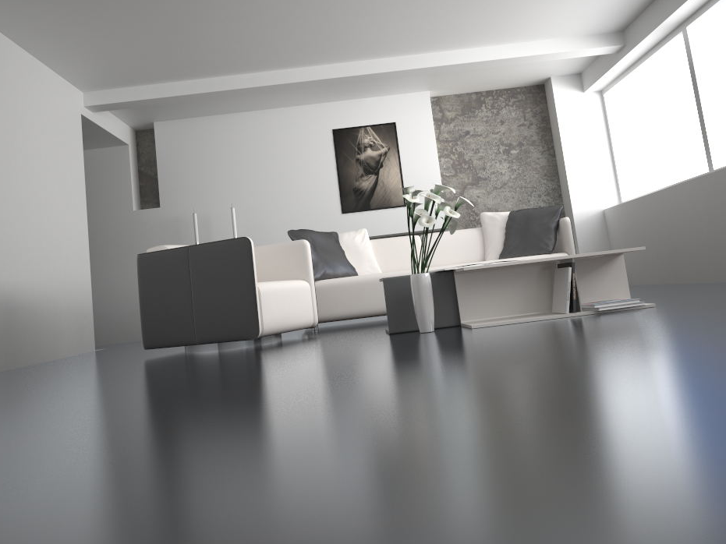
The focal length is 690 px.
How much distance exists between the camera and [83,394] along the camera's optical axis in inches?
98.7

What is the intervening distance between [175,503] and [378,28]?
544 cm

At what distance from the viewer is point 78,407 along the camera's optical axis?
2.14m

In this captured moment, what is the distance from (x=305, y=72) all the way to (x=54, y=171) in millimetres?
2478

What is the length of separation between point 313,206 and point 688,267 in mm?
3918

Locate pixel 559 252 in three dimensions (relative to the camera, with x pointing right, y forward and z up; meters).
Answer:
(1.62, 5.71, 0.17)

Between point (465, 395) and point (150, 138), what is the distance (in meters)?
7.43

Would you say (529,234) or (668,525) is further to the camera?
(529,234)

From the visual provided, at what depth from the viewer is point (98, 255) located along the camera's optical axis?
7.83 m

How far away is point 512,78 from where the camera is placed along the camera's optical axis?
307 inches

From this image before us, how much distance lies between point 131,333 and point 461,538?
7.62 meters

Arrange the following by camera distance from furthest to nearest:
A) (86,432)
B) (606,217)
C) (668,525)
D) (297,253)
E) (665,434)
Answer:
(606,217) > (297,253) > (86,432) > (665,434) > (668,525)

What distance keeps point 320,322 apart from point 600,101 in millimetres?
4667

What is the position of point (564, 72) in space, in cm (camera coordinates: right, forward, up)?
(235, 782, 231)

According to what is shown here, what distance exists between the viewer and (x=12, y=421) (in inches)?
78.4

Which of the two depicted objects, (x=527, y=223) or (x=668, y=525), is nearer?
(x=668, y=525)

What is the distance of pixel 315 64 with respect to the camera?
6.53 metres

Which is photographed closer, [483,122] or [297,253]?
[297,253]

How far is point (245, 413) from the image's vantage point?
1.64 metres

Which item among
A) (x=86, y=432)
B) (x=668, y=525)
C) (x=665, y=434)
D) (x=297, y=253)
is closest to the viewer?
(x=668, y=525)

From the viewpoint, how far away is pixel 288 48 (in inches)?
237

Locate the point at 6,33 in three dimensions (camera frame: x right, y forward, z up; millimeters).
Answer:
(-2716, 5026, 1808)

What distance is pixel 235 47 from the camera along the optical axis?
584cm
